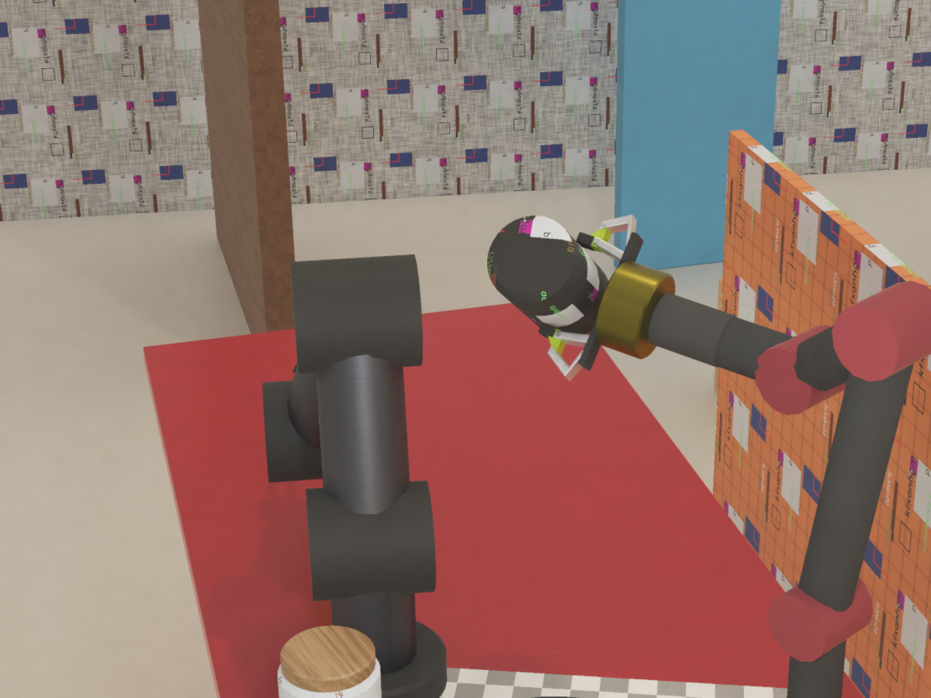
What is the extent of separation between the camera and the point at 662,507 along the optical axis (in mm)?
1989

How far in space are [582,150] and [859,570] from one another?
314.9 cm

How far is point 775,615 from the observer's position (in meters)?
1.519

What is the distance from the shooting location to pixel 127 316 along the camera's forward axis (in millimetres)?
3961

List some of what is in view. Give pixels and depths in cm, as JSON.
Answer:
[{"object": "jar", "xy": [329, 665], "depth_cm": 151.7}]

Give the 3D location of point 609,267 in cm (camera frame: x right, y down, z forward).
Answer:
(32.0, -18.0, 414.9)

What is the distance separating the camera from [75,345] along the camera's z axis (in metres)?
3.833

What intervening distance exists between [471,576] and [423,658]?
200 millimetres

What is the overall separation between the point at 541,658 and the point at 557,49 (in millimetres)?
2887

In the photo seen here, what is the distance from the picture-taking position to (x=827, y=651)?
1.508m

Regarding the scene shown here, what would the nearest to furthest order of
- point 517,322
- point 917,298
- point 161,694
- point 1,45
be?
point 917,298
point 517,322
point 161,694
point 1,45

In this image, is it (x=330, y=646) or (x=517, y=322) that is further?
(x=517, y=322)

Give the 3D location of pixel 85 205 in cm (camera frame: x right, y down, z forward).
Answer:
(-91.1, -34.5, 447.9)

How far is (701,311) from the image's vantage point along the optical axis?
156.9 centimetres

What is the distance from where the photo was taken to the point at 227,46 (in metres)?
3.623

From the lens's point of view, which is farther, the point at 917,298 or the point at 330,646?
the point at 330,646

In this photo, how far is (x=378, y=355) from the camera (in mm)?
1590

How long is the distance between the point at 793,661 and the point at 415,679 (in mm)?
338
